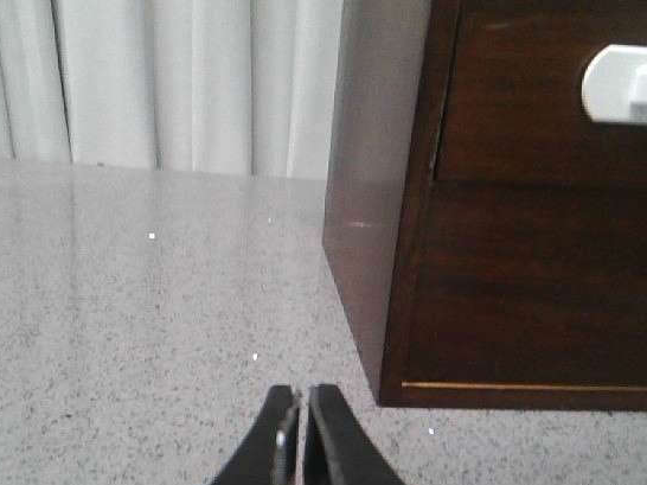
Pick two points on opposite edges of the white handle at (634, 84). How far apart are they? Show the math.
Actual span ≈ 3.1 cm
Opposite edges: (632, 124), (636, 47)
Apparent span = √((636 - 632)² + (124 - 47)²) = 77 px
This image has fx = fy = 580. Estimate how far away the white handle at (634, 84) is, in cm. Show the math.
Depth = focal length × actual span / apparent span = 580 × 3.1 / 77 = 23.4 cm
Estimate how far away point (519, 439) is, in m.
0.283
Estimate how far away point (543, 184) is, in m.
0.263
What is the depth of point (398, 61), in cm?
27.7
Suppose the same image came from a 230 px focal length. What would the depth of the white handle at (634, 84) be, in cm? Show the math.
Depth = focal length × actual span / apparent span = 230 × 3.1 / 77 = 9.3 cm
